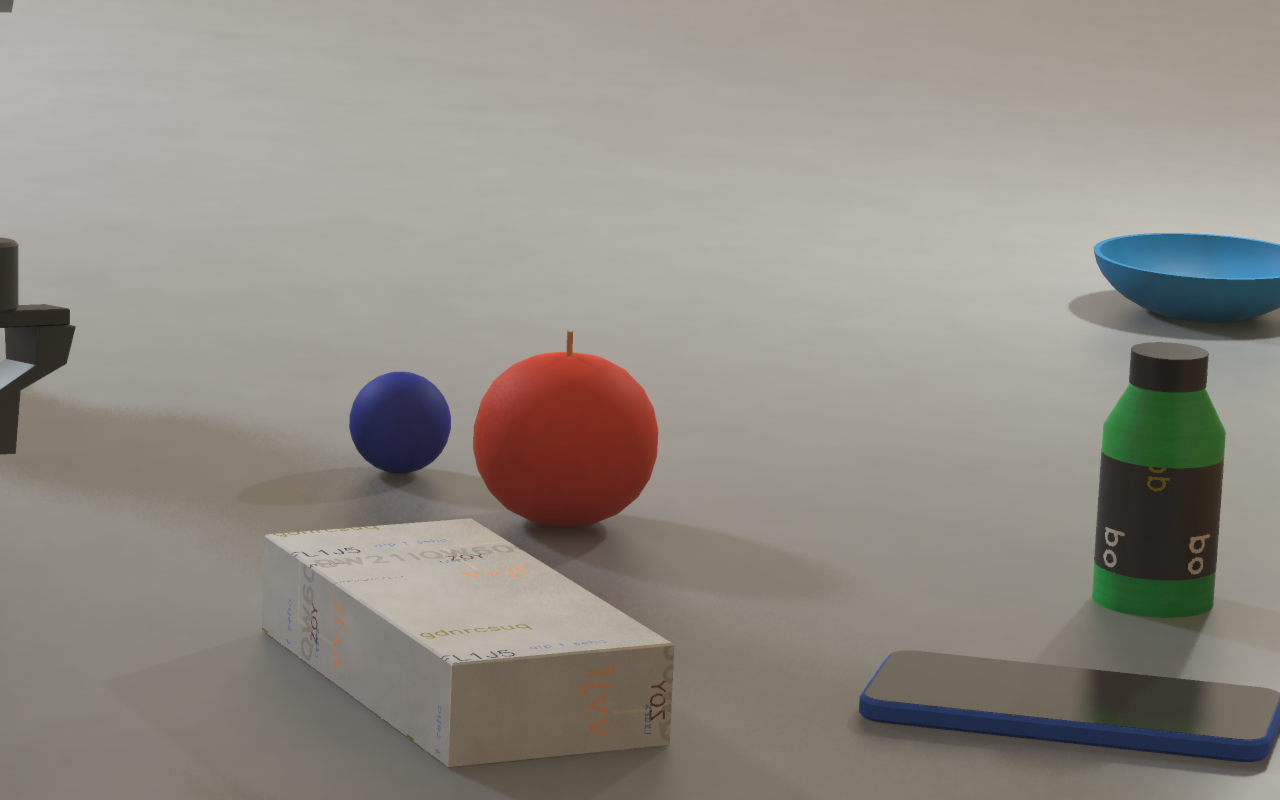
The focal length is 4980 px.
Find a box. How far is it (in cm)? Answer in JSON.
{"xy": [467, 642], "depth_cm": 171.7}
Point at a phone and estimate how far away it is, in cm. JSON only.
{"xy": [1073, 705], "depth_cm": 177.7}
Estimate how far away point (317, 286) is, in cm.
244.6
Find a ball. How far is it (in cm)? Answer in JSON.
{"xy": [400, 422], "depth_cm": 206.9}
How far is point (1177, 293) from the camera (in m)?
2.426
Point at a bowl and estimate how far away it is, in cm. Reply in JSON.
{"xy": [1194, 274], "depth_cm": 251.5}
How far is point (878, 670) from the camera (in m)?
1.812
